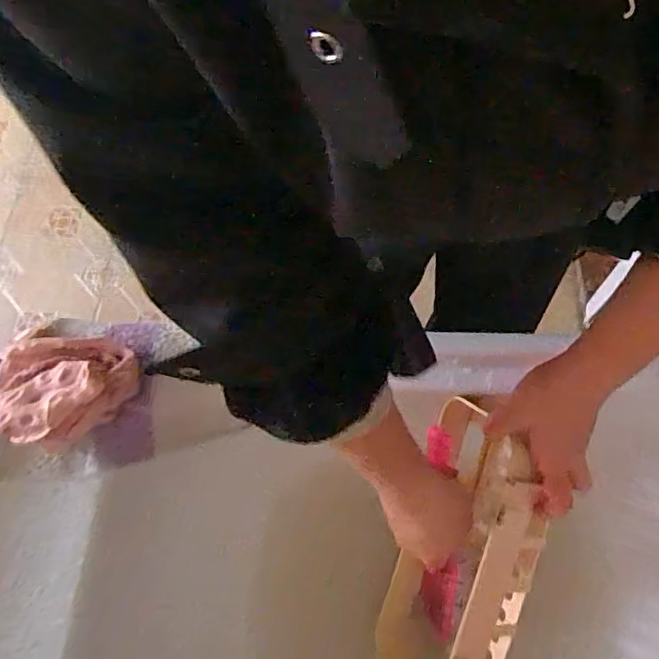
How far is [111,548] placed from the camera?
0.51 metres

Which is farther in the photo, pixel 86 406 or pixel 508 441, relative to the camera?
pixel 86 406

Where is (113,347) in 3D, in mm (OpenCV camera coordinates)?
(-191, 14, 524)

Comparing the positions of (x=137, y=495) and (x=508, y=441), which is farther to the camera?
(x=137, y=495)

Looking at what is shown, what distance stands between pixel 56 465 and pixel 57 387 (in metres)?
0.08

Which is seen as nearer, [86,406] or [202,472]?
[86,406]

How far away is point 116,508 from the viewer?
517 millimetres

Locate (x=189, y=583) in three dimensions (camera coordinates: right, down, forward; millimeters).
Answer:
(-123, 228, 544)

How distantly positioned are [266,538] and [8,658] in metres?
0.21

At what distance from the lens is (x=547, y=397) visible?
41.3cm

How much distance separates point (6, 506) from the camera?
508 millimetres

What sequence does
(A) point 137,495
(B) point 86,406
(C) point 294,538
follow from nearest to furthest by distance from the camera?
(B) point 86,406, (A) point 137,495, (C) point 294,538

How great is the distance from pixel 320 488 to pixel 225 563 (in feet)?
0.37

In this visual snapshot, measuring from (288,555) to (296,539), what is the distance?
0.02 meters

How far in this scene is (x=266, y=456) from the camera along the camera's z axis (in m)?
0.59

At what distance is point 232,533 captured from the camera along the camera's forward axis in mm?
569

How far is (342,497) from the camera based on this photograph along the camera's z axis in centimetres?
60.8

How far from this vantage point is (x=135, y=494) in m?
0.53

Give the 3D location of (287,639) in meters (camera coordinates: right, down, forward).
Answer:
(-0.036, 0.289, 0.558)

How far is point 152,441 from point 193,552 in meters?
0.11

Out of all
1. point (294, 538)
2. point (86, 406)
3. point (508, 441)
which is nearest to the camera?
point (508, 441)

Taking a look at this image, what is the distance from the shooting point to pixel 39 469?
0.52 meters

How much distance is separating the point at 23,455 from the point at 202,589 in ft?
0.65
